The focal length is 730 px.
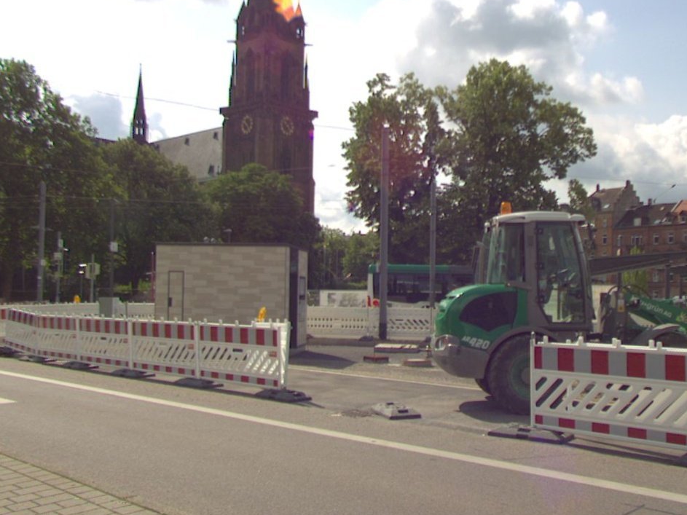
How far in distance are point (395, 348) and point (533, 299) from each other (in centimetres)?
1407

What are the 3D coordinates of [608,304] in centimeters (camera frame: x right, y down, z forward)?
(381, 65, 1020)

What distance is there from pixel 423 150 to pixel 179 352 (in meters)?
46.8

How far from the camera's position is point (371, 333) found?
80.7ft

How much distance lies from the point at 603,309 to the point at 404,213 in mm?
46862

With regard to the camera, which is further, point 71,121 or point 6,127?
point 71,121

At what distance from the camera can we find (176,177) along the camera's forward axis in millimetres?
72219

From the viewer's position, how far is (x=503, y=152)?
59069 millimetres

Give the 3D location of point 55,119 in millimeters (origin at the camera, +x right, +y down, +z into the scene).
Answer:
(-24900, -11551, 64942)

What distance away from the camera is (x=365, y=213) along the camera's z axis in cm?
5933

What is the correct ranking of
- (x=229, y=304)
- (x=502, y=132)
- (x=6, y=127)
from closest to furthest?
(x=229, y=304)
(x=502, y=132)
(x=6, y=127)

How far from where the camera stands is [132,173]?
71183 millimetres

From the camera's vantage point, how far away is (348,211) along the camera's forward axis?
6052 centimetres

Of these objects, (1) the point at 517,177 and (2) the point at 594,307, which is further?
(1) the point at 517,177

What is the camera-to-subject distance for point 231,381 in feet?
39.3

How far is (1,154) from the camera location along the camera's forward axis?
6002 centimetres

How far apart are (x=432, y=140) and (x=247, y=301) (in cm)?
4617

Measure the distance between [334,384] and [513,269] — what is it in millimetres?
4459

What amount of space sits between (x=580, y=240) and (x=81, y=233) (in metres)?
58.5

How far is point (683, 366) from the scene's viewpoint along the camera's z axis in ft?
22.4

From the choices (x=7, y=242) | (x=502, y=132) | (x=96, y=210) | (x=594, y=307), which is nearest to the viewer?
(x=594, y=307)

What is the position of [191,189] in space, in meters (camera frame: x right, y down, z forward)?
(-15.26, -6.69, 74.73)

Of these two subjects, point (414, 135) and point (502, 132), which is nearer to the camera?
point (502, 132)
